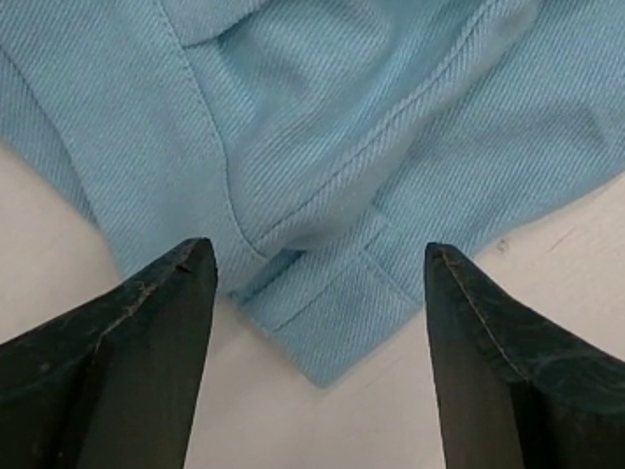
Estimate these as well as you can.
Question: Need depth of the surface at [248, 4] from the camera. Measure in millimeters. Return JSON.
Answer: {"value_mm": 163}

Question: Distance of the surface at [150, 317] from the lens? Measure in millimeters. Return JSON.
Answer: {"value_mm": 104}

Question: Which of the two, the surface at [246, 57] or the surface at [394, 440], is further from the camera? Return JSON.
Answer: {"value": "surface at [394, 440]"}

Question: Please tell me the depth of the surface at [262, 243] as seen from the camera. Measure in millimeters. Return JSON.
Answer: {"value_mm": 182}

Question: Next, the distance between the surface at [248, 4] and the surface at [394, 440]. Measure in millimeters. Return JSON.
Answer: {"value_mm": 147}

